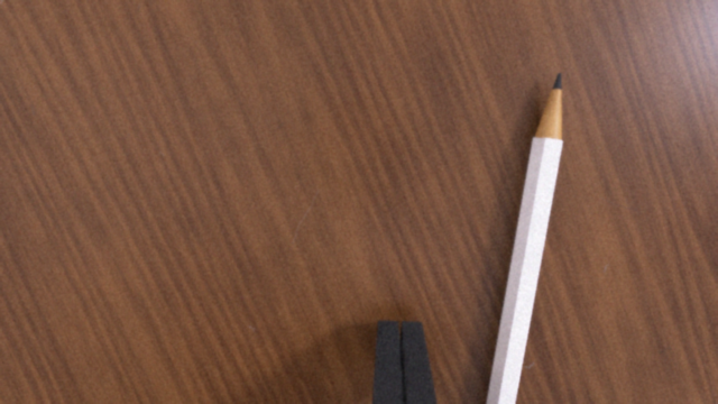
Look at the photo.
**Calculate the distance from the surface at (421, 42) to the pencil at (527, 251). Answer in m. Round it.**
Estimated: 0.06 m.

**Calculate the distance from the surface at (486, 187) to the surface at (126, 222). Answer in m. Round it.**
Estimated: 0.10 m.

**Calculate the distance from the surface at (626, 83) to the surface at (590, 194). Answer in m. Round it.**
Estimated: 0.03 m.

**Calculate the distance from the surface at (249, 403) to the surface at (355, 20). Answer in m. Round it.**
Estimated: 0.11 m.

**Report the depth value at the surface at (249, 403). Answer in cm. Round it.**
Maybe 13 cm.

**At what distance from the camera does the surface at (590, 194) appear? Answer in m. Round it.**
0.13 m or so.

